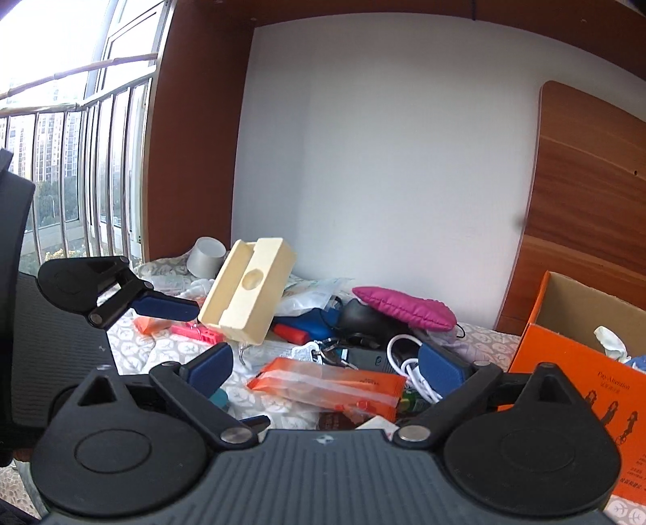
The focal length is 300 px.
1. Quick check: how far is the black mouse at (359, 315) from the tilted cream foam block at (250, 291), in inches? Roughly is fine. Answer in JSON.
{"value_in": 4}
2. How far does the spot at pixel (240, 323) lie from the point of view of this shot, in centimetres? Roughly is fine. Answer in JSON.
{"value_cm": 26}
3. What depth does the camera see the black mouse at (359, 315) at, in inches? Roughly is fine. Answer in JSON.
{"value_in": 11}
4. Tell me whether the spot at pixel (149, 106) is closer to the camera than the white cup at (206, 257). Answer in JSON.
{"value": true}
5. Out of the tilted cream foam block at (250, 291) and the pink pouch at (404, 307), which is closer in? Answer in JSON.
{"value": "pink pouch"}
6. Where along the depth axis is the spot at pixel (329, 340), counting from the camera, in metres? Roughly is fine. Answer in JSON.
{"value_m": 0.29}
